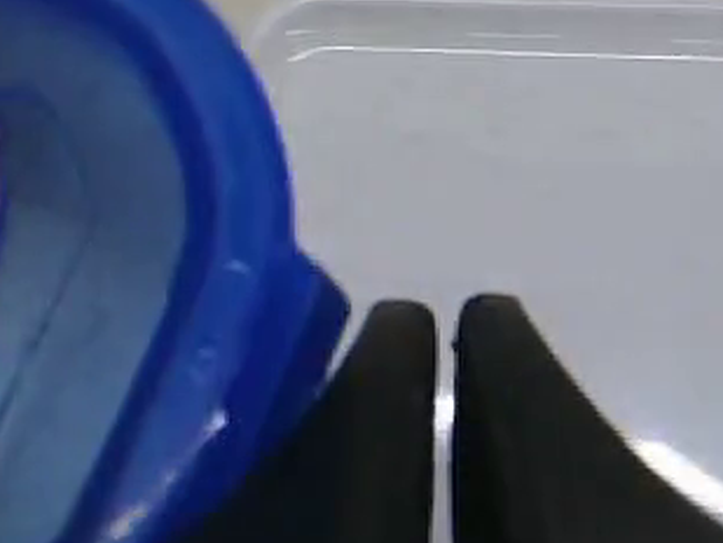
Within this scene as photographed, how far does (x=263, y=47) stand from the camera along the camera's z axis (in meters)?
0.385

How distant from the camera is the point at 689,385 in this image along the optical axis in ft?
1.115

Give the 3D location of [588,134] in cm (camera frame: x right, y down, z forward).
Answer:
(7.3, -4.3, 36.5)

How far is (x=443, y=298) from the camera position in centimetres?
35.6

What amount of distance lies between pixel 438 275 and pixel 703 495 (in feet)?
0.320

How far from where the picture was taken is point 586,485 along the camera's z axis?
0.081m

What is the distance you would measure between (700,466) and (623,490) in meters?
0.267

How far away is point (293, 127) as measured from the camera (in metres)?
0.379

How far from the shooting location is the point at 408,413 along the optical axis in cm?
9.4

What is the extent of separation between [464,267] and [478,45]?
0.077m

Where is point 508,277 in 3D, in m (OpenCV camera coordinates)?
(0.045, 0.002, 0.356)

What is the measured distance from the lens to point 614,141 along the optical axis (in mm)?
363

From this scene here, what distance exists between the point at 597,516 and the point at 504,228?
28.6 centimetres

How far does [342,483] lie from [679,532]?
0.074 ft

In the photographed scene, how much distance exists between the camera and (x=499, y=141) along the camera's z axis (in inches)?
14.49

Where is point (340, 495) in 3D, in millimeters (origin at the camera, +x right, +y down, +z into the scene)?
(-1, 15, 81)

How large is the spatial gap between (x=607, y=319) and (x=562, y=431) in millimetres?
265

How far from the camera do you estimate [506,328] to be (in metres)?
0.110
